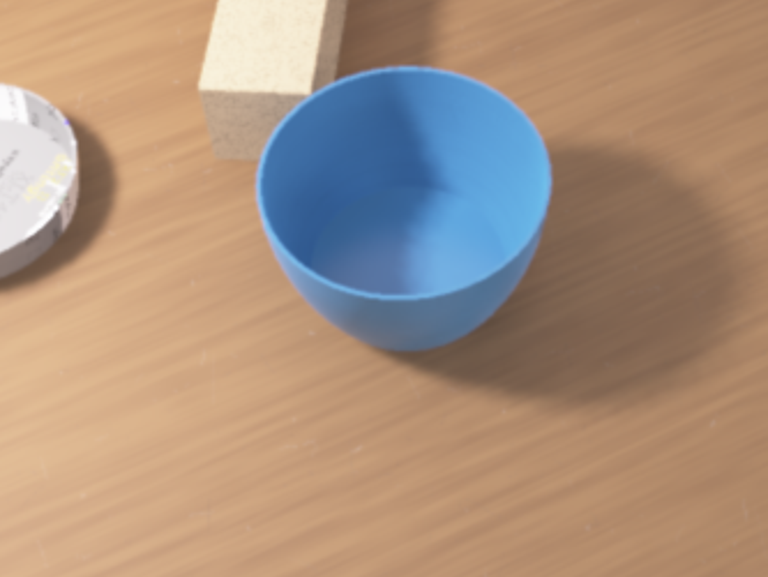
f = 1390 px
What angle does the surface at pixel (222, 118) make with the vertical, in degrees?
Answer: Approx. 0°
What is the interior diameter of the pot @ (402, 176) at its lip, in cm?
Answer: Approx. 12.9 cm
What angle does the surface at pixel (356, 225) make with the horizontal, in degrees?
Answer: Approx. 0°
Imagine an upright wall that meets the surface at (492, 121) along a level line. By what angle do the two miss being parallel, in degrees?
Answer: Approx. 7°
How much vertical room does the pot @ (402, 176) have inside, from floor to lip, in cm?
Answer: Approx. 6.9 cm
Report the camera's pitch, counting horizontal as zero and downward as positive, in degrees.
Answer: Approx. 56°
